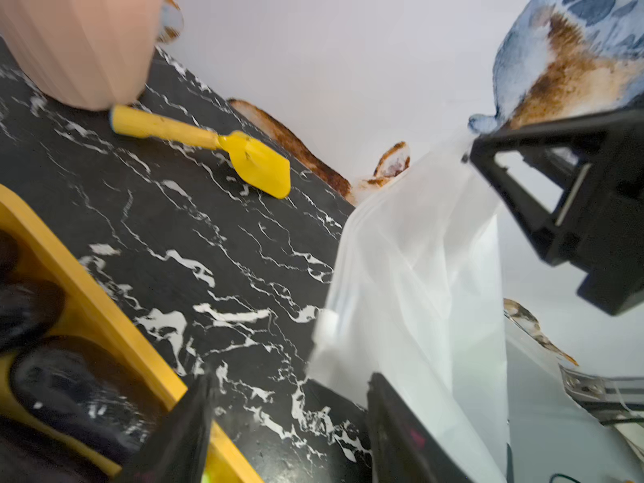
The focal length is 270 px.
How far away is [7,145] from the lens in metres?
0.192

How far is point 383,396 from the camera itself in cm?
8.7

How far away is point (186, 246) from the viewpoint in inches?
9.72

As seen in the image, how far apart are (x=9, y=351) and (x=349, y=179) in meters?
0.380

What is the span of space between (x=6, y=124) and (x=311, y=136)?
0.311 m

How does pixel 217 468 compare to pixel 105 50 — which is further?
pixel 105 50

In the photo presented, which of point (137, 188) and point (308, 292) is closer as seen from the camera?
point (137, 188)

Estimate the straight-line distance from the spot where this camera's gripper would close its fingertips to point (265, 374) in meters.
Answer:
0.171

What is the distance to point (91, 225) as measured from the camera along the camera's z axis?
0.207m

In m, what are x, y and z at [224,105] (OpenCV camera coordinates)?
(-0.130, -0.168, 0.341)

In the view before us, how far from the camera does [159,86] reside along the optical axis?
0.968 feet

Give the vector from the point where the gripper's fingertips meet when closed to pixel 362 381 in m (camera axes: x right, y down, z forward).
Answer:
(0.035, 0.034, 0.081)

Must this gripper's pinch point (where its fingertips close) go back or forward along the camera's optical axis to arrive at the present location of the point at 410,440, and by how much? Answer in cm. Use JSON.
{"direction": "back", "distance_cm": 2.3}

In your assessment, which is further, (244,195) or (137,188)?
(244,195)

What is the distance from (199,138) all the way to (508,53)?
0.303 m

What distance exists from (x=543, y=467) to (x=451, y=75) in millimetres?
491

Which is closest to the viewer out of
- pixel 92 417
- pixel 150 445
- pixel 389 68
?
pixel 150 445

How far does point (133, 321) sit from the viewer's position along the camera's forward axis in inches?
7.95

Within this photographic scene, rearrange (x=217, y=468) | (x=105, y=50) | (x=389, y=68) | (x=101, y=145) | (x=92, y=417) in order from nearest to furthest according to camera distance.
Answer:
1. (x=92, y=417)
2. (x=217, y=468)
3. (x=105, y=50)
4. (x=101, y=145)
5. (x=389, y=68)

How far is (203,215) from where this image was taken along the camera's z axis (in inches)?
10.55

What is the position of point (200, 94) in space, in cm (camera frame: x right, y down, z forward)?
(-15.6, -17.6, 32.6)

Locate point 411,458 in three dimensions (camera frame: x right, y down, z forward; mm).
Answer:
(21, 48, 68)

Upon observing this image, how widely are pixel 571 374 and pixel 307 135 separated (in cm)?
60.5

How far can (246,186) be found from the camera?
0.312m

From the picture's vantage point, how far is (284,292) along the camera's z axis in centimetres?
29.0

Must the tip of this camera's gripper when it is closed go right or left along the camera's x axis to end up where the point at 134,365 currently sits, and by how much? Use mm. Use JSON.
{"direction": "left", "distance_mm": 110}

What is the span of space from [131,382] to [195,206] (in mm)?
159
